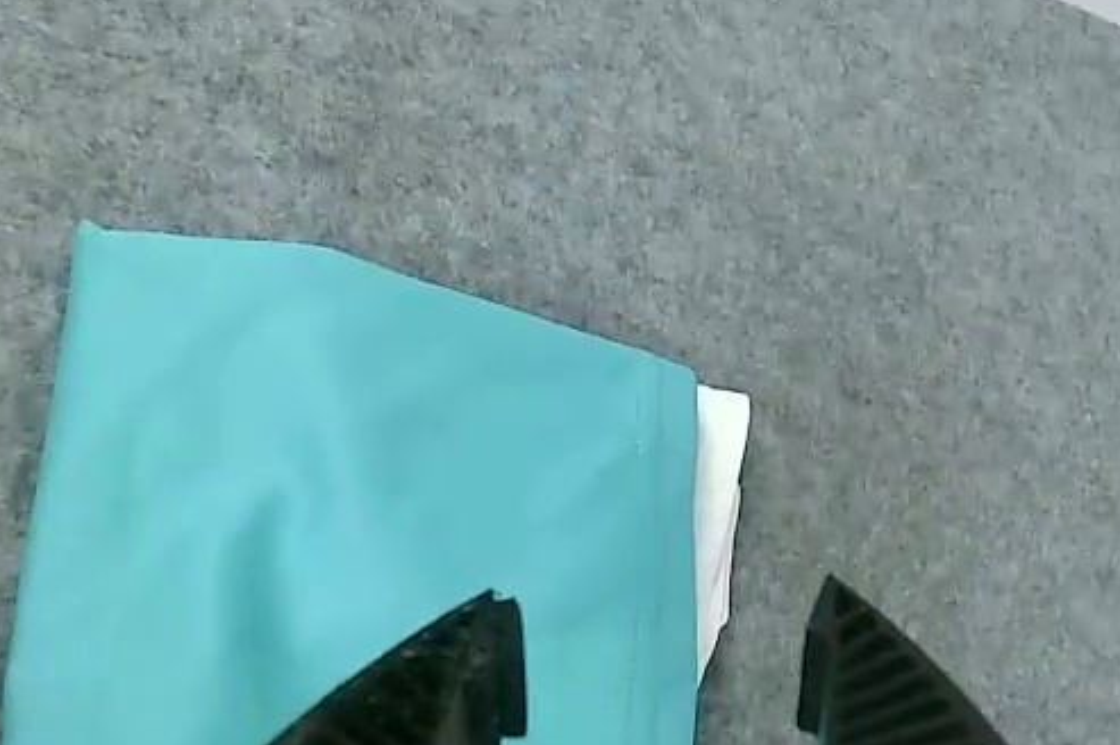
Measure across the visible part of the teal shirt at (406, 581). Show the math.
Real size ≈ 18.6 cm
Endpoints: (29, 525), (719, 629)
Size in the image = √((719 - 29)² + (629 - 525)²) = 698 px
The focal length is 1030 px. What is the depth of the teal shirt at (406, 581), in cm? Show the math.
Distance from the camera = focal length × real size / size in the image = 1030 × 18.6 / 698 = 27.4 cm
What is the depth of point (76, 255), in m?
0.256
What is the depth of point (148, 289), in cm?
25.4
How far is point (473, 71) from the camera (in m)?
0.333
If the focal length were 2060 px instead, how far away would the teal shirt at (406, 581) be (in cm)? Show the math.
Distance from the camera = focal length × real size / size in the image = 2060 × 18.6 / 698 = 54.9 cm
